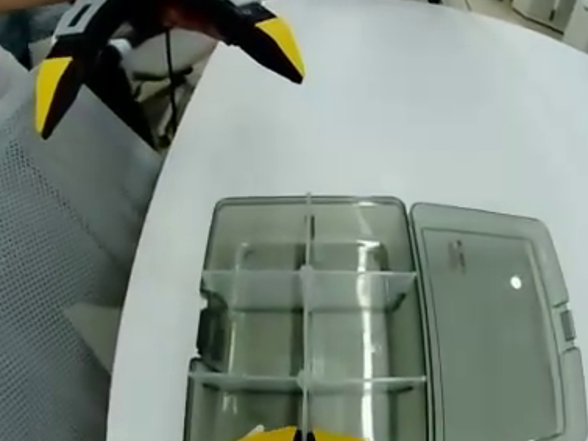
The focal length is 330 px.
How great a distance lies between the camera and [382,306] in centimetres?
19.0

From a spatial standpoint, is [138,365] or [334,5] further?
[334,5]

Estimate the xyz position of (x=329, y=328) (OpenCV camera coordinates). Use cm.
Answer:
(2.2, 6.5, 19.2)

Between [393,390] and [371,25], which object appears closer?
[393,390]

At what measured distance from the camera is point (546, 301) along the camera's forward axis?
0.17 metres

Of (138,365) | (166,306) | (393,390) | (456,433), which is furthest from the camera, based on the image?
(166,306)

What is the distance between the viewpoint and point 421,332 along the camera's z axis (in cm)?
14.9

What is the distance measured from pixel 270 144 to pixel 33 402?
27.9 cm

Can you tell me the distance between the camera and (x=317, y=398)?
0.549 feet

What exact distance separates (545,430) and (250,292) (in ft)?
0.64

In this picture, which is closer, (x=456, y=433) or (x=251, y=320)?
(x=456, y=433)

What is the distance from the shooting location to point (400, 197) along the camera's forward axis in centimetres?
24.9

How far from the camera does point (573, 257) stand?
0.682 ft

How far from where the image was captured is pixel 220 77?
0.38m

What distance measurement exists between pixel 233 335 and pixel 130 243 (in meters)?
0.14

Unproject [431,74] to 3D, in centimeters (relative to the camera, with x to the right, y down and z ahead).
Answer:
(16.7, -19.2, 36.4)

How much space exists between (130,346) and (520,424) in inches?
9.88

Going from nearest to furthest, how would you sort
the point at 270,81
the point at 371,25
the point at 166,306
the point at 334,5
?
the point at 166,306 → the point at 270,81 → the point at 371,25 → the point at 334,5

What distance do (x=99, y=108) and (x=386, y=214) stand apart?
0.24m

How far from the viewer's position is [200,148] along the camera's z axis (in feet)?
0.98

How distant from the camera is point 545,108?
0.34m

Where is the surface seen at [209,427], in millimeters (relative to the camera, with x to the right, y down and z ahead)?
(-47, 109, 149)

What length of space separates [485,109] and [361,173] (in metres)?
0.20
